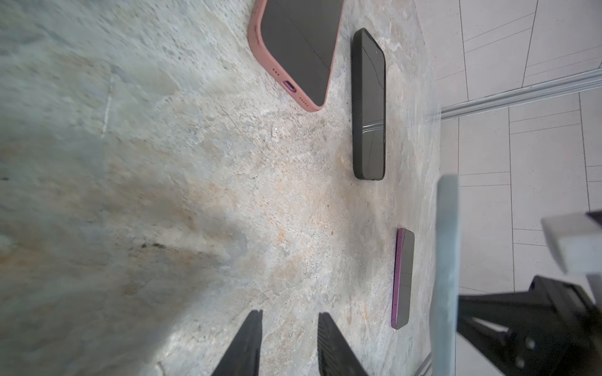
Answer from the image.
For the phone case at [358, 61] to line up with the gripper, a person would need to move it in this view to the left.
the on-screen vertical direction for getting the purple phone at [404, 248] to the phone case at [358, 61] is up
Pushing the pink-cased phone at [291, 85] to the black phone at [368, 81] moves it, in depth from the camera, farther
